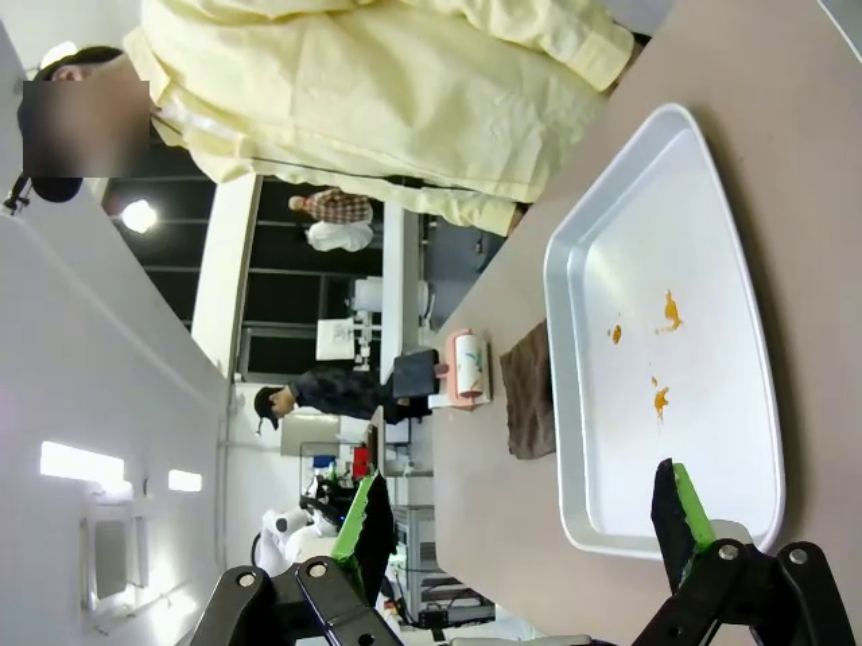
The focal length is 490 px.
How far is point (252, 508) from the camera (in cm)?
547.7
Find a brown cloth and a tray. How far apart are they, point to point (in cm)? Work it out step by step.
Brown cloth: at (525, 364), depth ≈ 66.4 cm
Tray: at (644, 248), depth ≈ 41.5 cm
Offset across the image ≈ 13.3 cm
Depth offset = 66.4 - 41.5 = 24.9 cm
Straight-line distance = √(offset across the image² + depth offset²) = √(13.3² + 24.9²) = 28.2 cm
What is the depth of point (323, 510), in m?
1.091
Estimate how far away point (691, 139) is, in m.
0.339
